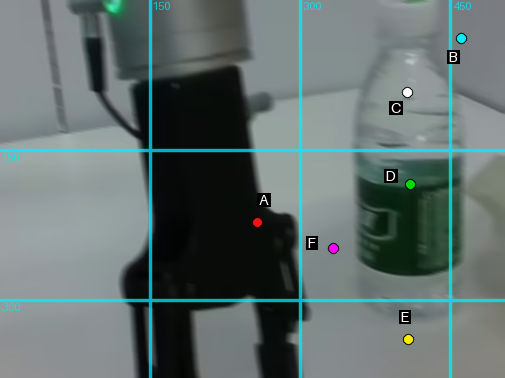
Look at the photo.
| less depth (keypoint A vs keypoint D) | keypoint A |
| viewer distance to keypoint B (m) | 0.94 |
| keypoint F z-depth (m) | 0.62 |
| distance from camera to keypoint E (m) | 0.51 |
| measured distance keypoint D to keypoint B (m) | 0.49 |
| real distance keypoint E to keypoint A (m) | 0.17 |
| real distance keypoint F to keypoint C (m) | 0.17 |
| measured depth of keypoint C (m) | 0.48 |
